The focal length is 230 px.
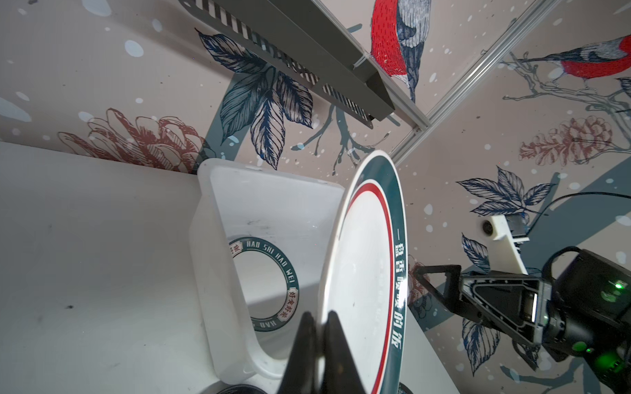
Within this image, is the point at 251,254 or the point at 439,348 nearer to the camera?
the point at 251,254

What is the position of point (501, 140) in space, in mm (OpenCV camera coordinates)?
(552, -158, 677)

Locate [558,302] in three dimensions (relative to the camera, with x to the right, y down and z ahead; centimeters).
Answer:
(30.6, 12.5, 29.2)

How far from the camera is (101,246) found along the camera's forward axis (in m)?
0.35

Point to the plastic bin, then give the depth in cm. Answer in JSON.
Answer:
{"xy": [218, 274], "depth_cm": 31.1}

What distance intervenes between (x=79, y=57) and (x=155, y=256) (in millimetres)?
300

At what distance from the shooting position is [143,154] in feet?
1.58

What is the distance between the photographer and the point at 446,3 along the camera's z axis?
541 millimetres

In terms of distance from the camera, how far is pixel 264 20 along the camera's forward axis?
261 mm

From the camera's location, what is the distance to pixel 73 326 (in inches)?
11.04

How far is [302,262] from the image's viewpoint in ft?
1.92

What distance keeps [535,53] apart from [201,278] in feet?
3.25

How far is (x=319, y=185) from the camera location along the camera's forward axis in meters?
0.59

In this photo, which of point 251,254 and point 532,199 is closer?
point 251,254

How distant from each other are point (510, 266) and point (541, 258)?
0.44 m

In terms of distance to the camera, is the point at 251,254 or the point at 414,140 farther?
the point at 414,140

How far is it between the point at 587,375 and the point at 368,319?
74.3cm

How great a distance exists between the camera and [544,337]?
28.4cm
